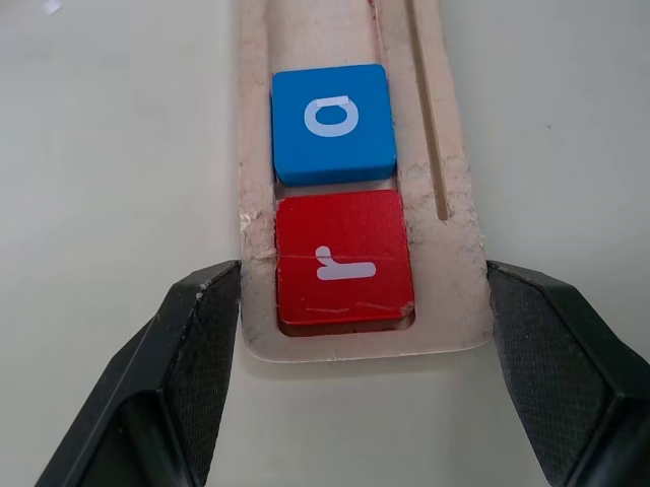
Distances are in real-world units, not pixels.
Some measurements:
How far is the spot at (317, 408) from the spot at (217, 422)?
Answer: 27mm.
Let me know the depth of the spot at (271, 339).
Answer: 94mm.
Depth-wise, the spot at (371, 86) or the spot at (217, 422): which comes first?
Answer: The spot at (217, 422).
